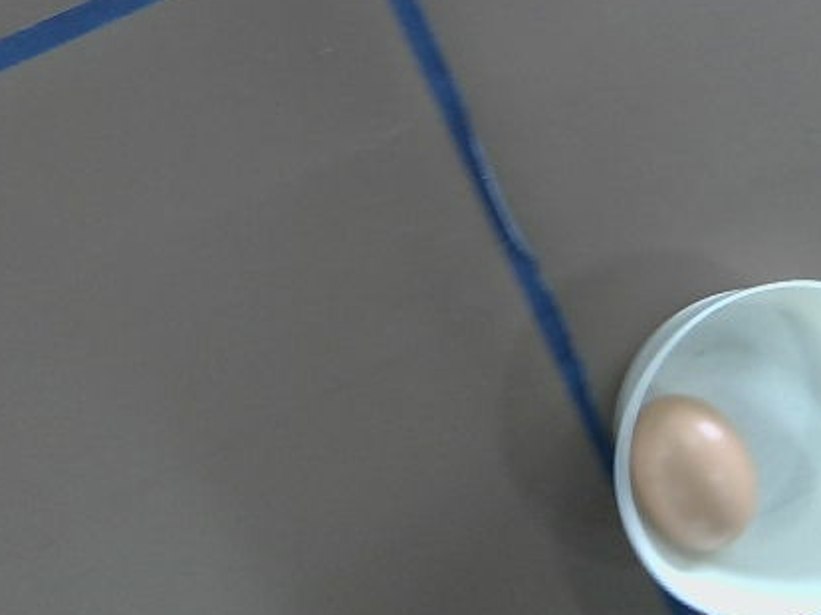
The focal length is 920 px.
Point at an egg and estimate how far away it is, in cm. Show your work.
Position in the image: (693, 467)
Endpoints: (694, 399), (694, 552)
Size in pixels = 552 - 399 = 153 px
True size ≈ 5.3 cm
Distance from the camera = focal length * true size / size in pixels = 920 * 5.3 / 153 = 31.9 cm
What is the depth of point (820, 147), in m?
0.355
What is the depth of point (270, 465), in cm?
32.5
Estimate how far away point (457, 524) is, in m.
0.338
